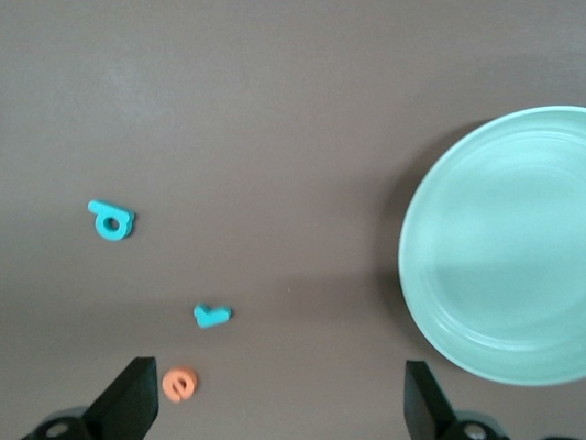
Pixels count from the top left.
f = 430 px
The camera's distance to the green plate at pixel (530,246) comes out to 0.302 meters.
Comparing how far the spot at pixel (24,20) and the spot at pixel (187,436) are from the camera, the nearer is the spot at pixel (24,20).
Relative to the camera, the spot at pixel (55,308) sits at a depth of 0.343 meters.
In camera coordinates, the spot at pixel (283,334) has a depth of 0.333 meters.
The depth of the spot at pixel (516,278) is 0.307 meters.
